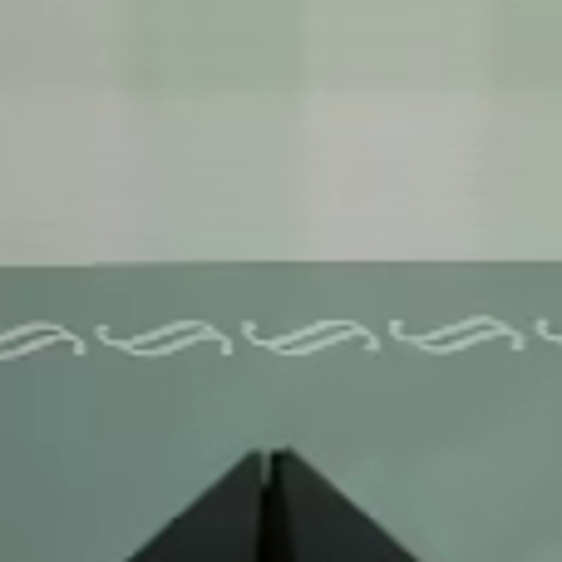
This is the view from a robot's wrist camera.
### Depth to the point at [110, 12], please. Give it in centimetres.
Maybe 26.2 centimetres.

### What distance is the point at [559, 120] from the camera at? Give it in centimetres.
Around 27.8 centimetres.

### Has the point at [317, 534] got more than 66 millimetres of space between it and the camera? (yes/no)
Yes

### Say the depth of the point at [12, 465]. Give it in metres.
Looks like 0.294 metres.

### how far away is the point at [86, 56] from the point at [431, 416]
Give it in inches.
Just about 5.1 inches.

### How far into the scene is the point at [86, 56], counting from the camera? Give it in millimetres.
The depth is 265 millimetres.

